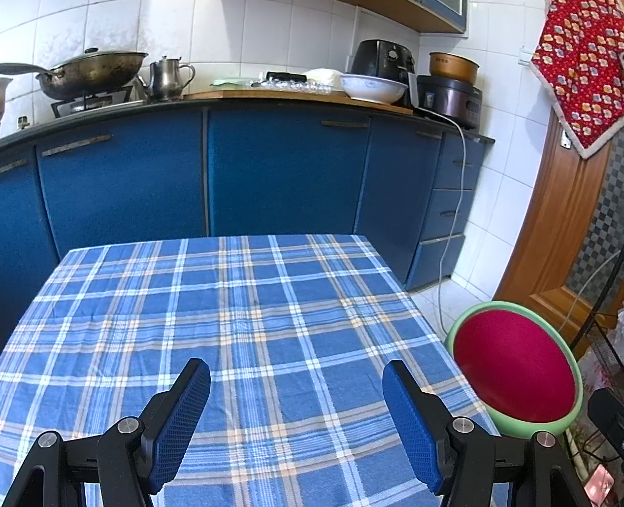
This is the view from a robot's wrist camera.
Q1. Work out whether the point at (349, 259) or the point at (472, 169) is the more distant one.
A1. The point at (472, 169)

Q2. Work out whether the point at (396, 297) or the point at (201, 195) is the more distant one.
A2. The point at (201, 195)

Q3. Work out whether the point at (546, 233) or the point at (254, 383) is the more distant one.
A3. The point at (546, 233)

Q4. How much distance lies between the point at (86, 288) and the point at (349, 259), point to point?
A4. Around 41.0 centimeters

